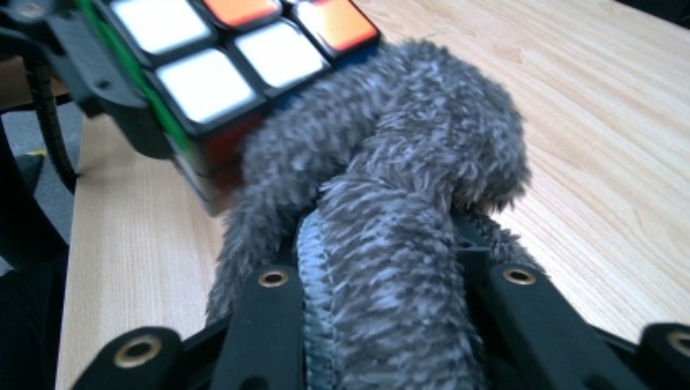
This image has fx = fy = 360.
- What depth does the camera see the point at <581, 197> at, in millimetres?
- approx. 239 mm
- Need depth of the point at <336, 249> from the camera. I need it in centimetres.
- approx. 7.4 cm
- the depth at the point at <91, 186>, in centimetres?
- approx. 28.0 cm
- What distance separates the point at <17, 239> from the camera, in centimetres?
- approx. 40.1 cm
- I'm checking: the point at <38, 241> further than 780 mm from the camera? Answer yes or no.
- no
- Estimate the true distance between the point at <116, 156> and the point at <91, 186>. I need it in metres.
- approx. 0.033 m
